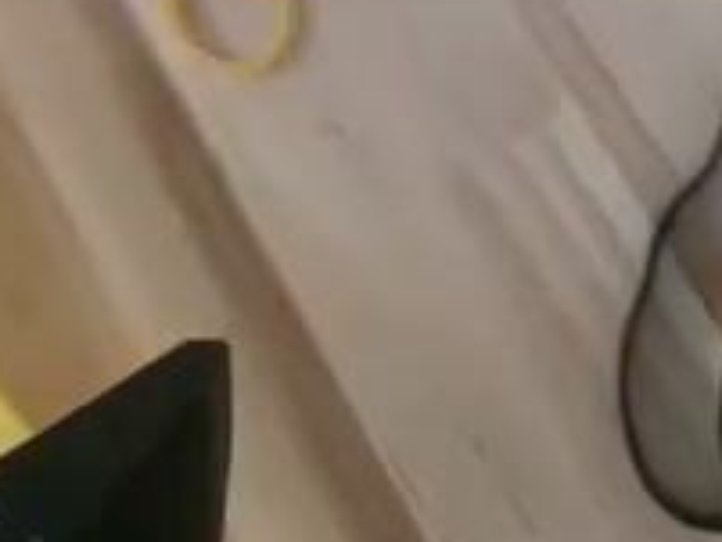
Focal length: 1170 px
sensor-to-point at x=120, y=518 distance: 2.9 inches
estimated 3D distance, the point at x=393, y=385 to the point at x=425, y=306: 0.9 inches
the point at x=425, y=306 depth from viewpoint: 11.7 inches
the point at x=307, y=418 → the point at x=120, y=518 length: 9.1 inches
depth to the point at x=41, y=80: 12.8 inches
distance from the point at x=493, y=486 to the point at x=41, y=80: 6.5 inches
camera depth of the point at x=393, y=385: 11.7 inches
